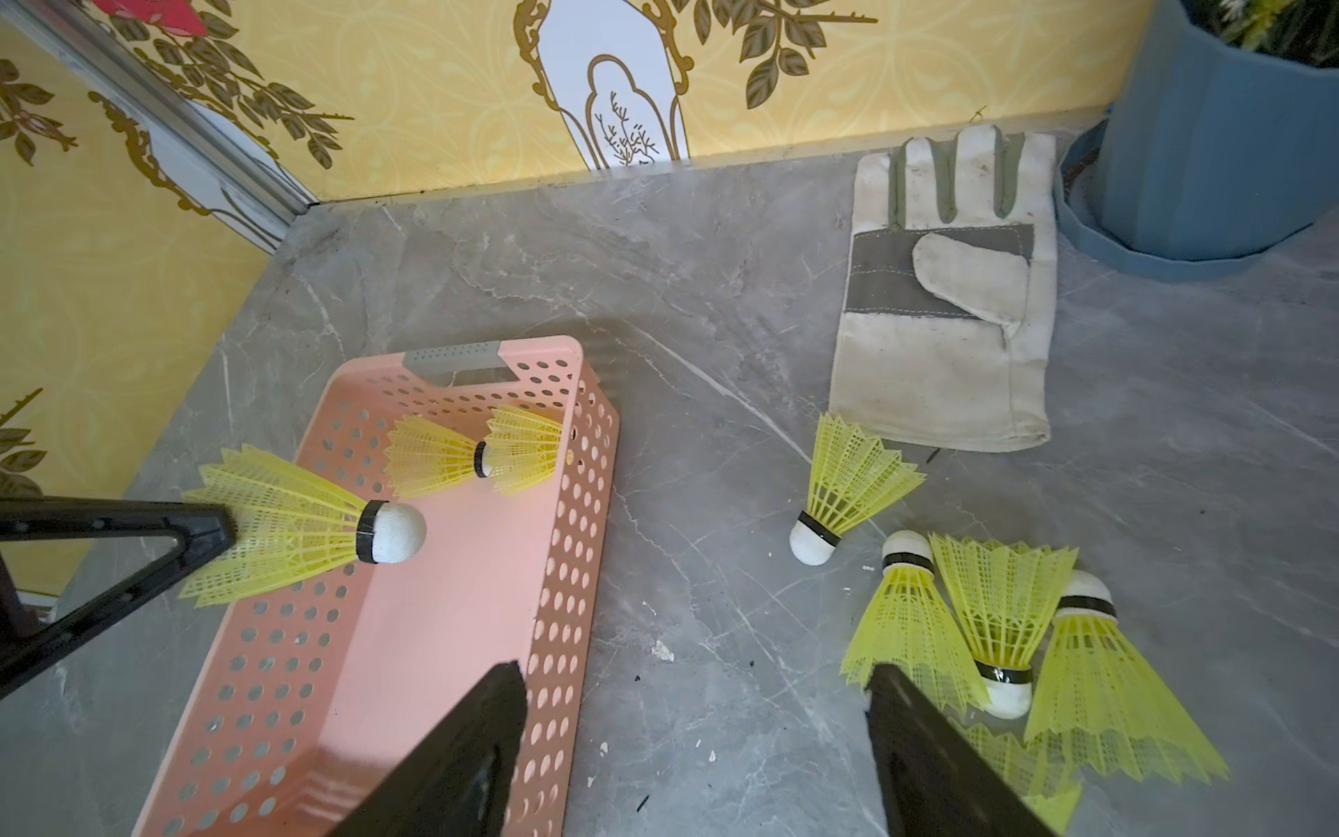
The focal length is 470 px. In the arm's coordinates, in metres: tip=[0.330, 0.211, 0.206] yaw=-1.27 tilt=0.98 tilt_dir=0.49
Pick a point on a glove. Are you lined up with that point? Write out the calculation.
Glove: pixel (943, 340)
Where the gripper would land if lowered straight down: (784, 693)
Gap right in the picture ≈ 0.127 m
Gap up in the picture ≈ 0.199 m
Picture right, in the arm's axes = (cos(yaw), sin(yaw)) = (cos(-1.27), sin(-1.27)) = (0.296, -0.955)
Picture up, in the arm's axes = (-sin(yaw), cos(yaw)) = (0.955, 0.296)
Move = gap right × picture right + gap up × picture up = 0.127 × (0.296, -0.955) + 0.199 × (0.955, 0.296) = (0.228, -0.062) m
Target = tip + move = (0.330, 0.211) + (0.228, -0.062) = (0.558, 0.149) m
Length of the move = √(0.228² + (-0.062)²) = 0.236 m
Lined up (within 0.02 m)? 0.236 ≥ 0.02, so no
